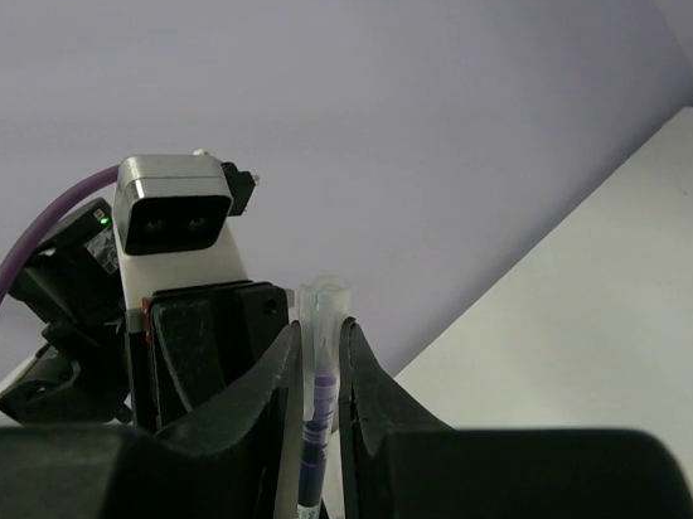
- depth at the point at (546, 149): 26.3 in
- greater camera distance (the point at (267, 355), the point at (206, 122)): The point at (206, 122)
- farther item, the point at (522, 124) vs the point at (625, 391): The point at (522, 124)
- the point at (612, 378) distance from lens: 18.1 in
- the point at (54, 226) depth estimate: 10.0 in
